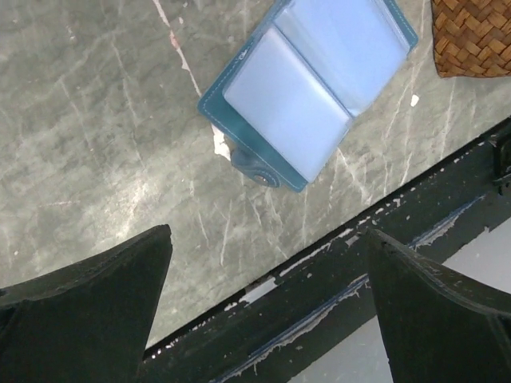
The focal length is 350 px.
From where this photo was taken, how far away is the wicker tray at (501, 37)? No need to be exact. -> 0.24 m
How far are the gripper fingertips from the card holder at (308, 72)? No need to be exact. -> 0.14 m
Where does the wicker tray sit, left or right, with respect to the gripper? -> right
